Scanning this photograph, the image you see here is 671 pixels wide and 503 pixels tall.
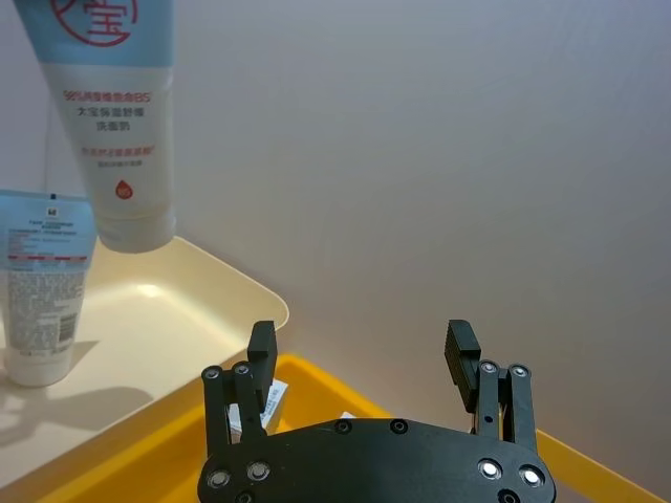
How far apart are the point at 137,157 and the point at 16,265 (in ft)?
0.58

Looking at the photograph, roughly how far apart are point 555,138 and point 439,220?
0.12 metres

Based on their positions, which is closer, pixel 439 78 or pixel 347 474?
pixel 347 474

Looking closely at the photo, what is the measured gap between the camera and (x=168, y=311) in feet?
1.73

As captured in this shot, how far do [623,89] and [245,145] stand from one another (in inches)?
14.54

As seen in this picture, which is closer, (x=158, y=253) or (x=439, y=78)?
(x=439, y=78)

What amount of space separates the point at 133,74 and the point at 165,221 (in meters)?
0.10

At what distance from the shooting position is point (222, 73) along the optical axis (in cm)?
48.4

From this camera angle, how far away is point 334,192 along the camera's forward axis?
0.44m

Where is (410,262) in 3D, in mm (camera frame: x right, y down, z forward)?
(73, 11, 411)

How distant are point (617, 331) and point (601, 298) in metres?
0.03

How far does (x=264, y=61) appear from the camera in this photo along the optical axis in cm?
45.3

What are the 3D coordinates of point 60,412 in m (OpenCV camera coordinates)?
(-0.239, 0.139, 0.352)

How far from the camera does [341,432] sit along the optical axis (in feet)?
0.39

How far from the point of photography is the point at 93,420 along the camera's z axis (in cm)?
35.4

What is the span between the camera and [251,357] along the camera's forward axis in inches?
6.05

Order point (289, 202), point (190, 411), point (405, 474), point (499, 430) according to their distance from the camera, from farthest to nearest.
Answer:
point (289, 202)
point (190, 411)
point (499, 430)
point (405, 474)

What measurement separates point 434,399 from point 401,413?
45 mm

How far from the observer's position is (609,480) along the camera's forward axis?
0.31 m

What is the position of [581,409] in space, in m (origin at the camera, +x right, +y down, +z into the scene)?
(0.214, 0.138, 0.357)

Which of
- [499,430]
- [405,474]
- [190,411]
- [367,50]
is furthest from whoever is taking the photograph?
[367,50]

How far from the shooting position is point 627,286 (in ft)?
1.07

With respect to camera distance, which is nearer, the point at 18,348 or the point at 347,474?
the point at 347,474
